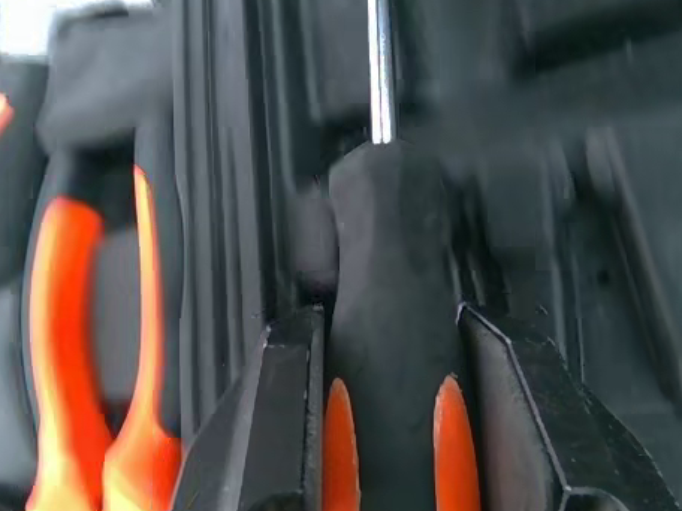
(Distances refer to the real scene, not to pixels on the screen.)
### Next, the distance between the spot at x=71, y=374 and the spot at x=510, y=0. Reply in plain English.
About 127 mm.

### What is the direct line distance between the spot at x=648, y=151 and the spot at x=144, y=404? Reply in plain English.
About 108 mm, straight-line.

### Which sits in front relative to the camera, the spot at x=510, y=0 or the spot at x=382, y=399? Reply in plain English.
That's the spot at x=382, y=399.

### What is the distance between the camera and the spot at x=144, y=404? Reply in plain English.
Depth: 126 mm.

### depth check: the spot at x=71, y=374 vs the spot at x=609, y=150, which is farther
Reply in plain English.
The spot at x=71, y=374 is farther.

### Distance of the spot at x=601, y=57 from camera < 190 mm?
yep

